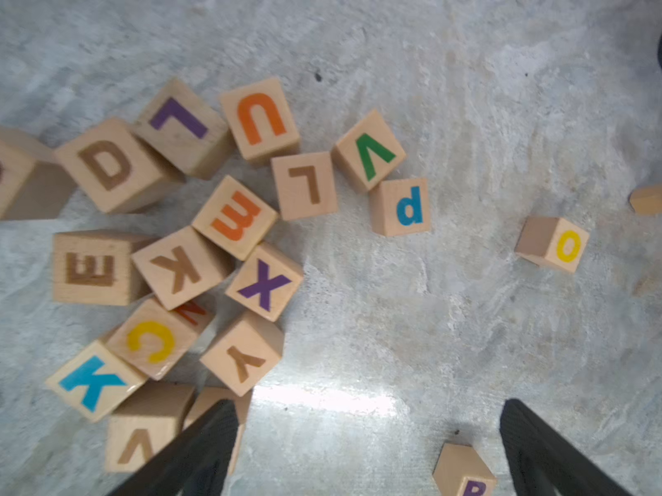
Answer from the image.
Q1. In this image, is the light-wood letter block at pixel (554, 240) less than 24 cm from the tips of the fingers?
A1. Yes.

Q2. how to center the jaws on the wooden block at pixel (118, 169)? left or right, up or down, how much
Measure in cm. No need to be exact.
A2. left by 11, up by 6

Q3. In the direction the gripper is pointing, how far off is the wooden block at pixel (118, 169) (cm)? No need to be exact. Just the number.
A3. 7

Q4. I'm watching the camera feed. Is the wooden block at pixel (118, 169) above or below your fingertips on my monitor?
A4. Above.

